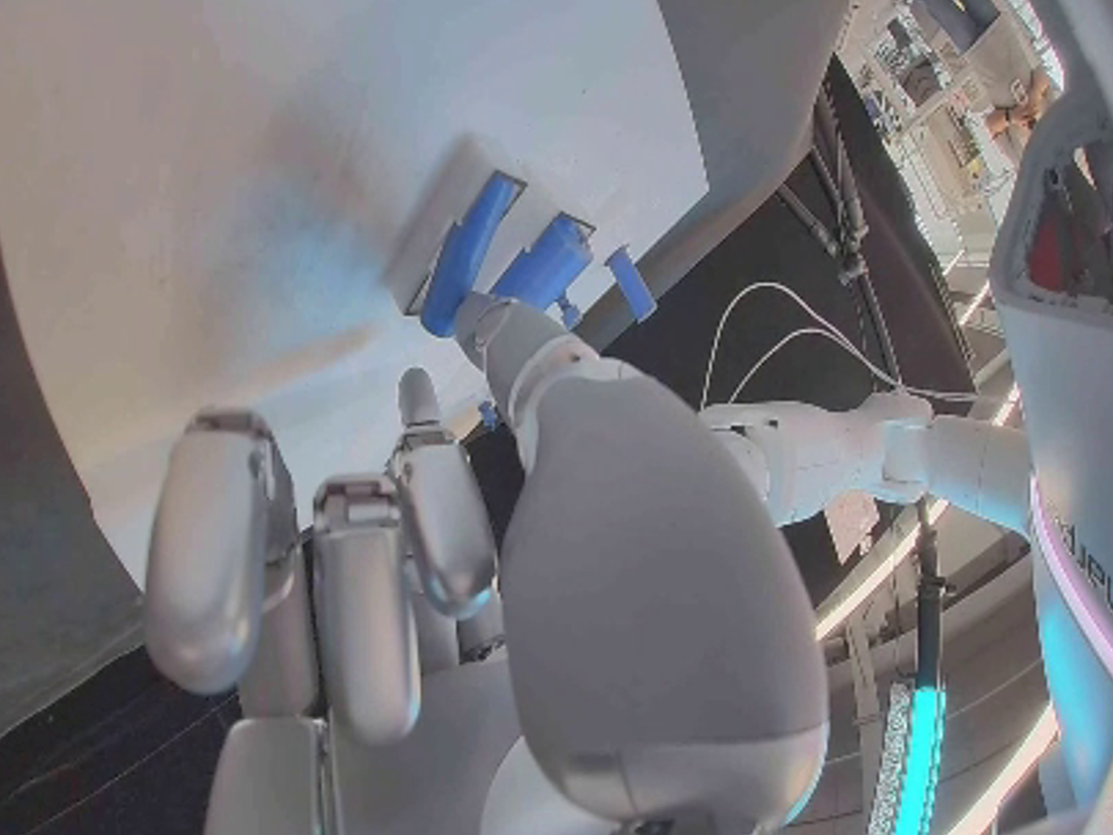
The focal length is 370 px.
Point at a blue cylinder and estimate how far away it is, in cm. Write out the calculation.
Location: (465, 256)
Endpoints: (428, 328), (502, 175)
Apparent span = √((502 - 428)² + (328 - 175)²) = 170 px
True span ≈ 4.9 cm
Depth = focal length × true span / apparent span = 370 × 4.9 / 170 = 10.7 cm
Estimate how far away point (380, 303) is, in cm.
13.2
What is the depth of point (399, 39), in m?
0.057
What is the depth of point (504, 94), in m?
0.086
